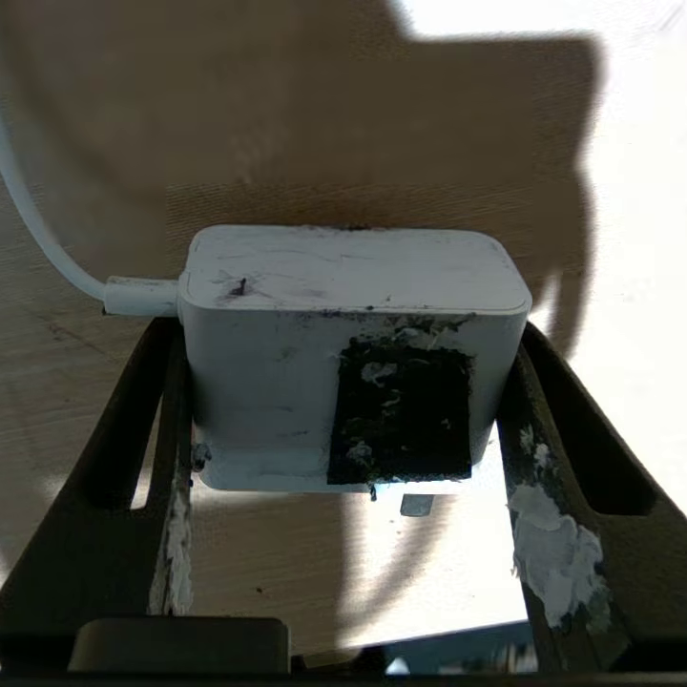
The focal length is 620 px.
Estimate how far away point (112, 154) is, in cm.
12.2
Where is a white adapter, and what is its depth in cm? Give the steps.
Pixel: (353, 325)
Edge pixels: (188, 357), (511, 363)
Apparent size = sqrt((511 - 188)**2 + (363 - 357)**2) = 323 px
Physical size ~ 5.4 cm
Distance from the camera = focal length * physical size / apparent size = 620 * 5.4 / 323 = 10.4 cm
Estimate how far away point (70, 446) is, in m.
0.162
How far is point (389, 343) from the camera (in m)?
0.100
